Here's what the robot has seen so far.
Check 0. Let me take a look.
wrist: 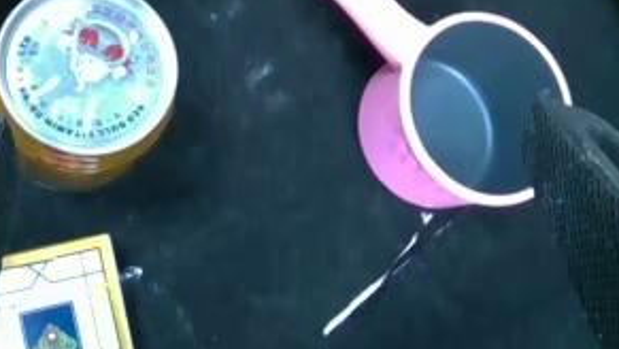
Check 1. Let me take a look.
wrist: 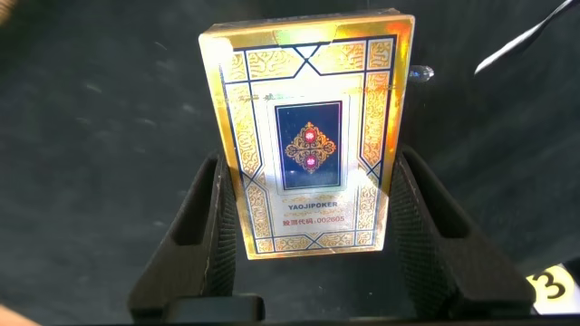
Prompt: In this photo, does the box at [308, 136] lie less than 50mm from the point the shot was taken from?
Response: nope

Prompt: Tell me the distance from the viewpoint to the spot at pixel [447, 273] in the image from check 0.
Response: about 355mm

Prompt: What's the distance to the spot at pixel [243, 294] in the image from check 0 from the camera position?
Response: about 313mm

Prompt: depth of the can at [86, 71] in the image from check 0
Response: about 217mm

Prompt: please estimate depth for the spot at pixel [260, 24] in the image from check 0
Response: about 334mm

